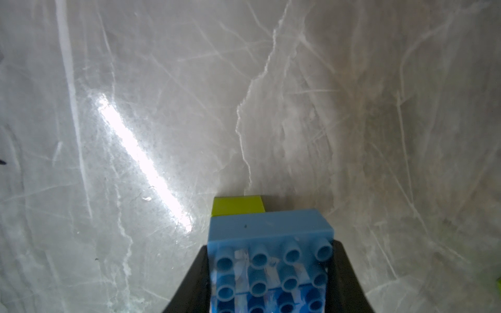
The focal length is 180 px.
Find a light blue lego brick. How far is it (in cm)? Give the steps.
Position in the image: (272, 250)
Opposite edges: (209, 261), (326, 261)
Size in the image = 326 − 209 = 117 px
Actual size ≈ 5.6 cm
Depth = focal length × actual size ÷ size in the image = 180 × 5.6 ÷ 117 = 8.6 cm
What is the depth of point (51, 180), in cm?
10.3
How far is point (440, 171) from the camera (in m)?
0.132
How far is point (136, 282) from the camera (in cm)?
12.9
